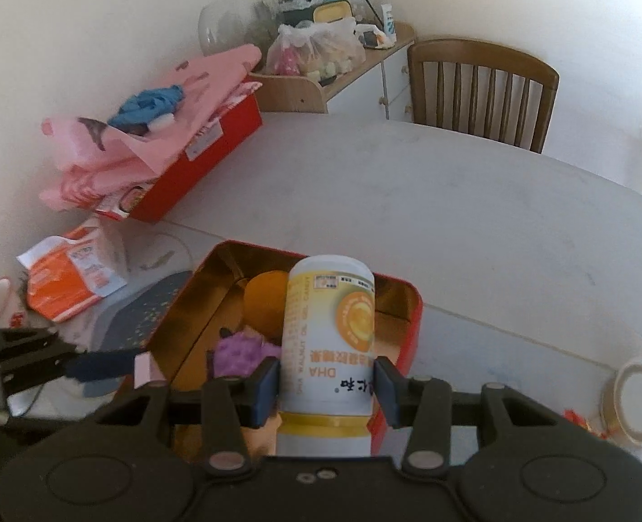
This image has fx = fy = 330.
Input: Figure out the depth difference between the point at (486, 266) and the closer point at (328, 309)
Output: 16.1 centimeters.
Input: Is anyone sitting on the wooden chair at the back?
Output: No, the chair looks empty.
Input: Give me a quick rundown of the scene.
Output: A black gripper is at a pale table, with a white and yellow bottle between its jaws above a red tray with a gold interior. A red box with pink plastic and an orange and white packet are off to the left. A wooden chair and a cabinet with bags on top are in the background.
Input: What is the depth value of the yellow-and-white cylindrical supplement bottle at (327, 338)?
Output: 12.7 centimeters.
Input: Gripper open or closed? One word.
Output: Closed
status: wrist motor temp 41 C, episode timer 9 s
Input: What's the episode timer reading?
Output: 9 s
